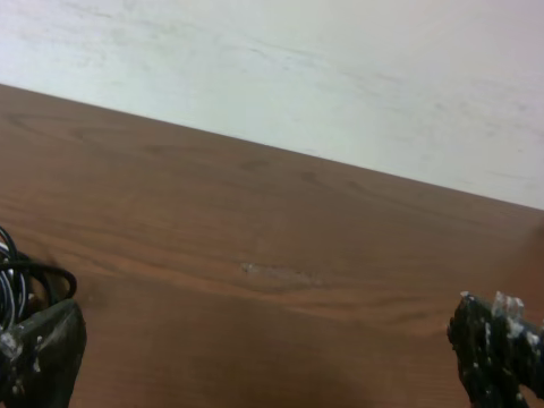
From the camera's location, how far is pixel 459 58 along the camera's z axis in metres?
0.552

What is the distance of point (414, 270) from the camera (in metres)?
0.426

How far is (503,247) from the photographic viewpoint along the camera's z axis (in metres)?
0.527

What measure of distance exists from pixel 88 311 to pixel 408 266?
1.094 feet

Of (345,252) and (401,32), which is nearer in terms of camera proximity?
(345,252)

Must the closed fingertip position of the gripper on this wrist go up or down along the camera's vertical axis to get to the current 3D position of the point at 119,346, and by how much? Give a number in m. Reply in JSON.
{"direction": "down", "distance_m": 0.067}

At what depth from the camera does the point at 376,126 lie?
607mm

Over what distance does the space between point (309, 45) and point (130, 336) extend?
459 millimetres

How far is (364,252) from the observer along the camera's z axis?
0.432m

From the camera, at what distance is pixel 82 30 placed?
0.528 metres

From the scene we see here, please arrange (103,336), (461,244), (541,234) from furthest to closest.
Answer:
(541,234)
(461,244)
(103,336)

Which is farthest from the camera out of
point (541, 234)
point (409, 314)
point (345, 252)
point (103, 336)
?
point (541, 234)

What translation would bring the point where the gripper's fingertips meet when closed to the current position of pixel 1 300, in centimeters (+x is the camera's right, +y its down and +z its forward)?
(-16.8, 2.7, 13.0)

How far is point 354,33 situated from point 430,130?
0.205 metres

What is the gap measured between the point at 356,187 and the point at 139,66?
0.381 meters

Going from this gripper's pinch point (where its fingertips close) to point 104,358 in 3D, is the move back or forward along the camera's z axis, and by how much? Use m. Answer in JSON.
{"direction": "forward", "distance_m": 0.153}

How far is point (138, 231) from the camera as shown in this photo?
36.2 centimetres

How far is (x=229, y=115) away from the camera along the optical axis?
1.951 ft

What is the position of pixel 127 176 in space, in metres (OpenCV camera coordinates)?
(-0.175, -0.034, 0.439)

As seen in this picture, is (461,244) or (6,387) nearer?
(6,387)

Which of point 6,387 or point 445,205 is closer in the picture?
point 6,387

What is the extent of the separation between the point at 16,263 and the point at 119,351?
0.091m

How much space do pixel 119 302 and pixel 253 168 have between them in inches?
11.67

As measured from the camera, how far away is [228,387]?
0.834 ft

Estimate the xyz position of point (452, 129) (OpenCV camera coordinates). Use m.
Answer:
(0.297, -0.122, 0.610)

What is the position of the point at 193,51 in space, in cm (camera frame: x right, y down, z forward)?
(-11.8, -22.8, 54.5)

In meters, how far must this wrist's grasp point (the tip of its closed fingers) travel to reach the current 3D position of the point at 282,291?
0.255
